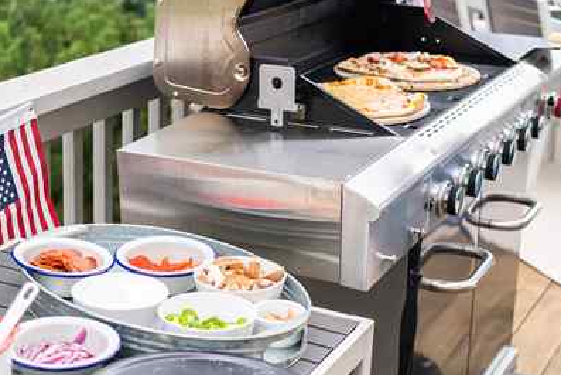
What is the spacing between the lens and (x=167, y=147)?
2.35 m

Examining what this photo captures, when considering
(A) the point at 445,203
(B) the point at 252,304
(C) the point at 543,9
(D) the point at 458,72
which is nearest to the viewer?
(B) the point at 252,304

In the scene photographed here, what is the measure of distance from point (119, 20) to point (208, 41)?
460 cm

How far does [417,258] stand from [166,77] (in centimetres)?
70

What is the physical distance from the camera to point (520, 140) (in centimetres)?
290

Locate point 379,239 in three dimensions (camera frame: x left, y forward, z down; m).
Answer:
(-0.19, 2.17, 0.10)

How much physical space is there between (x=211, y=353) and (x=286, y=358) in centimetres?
13

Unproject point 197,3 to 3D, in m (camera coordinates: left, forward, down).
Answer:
(0.18, 2.42, -0.40)

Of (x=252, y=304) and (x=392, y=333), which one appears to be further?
(x=392, y=333)

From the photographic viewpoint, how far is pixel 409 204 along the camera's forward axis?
2.26 metres

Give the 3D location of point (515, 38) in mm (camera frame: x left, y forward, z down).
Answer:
(-688, 3317, -435)

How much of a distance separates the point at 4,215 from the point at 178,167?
0.38 m

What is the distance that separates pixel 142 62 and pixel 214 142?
1.64 feet

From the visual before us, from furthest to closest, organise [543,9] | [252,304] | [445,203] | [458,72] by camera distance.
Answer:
[543,9]
[458,72]
[445,203]
[252,304]

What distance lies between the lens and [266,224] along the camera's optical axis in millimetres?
2247

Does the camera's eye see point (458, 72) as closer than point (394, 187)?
No

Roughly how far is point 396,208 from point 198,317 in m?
0.55

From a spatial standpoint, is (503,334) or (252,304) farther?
(503,334)

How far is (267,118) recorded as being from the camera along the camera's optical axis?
2.51 m

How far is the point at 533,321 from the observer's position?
4187 millimetres

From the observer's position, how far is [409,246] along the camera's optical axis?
2321 millimetres

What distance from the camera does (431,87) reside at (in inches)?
111

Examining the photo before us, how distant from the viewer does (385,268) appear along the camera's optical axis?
87.3 inches
